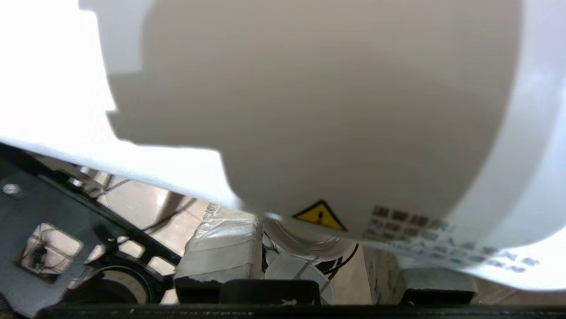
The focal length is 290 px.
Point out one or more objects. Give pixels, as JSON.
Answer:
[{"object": "hair dryer", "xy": [336, 110]}]

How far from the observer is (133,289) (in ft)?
1.089

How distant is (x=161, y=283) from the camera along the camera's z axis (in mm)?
357

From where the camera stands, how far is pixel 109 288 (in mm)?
323

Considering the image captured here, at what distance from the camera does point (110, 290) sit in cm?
32.1
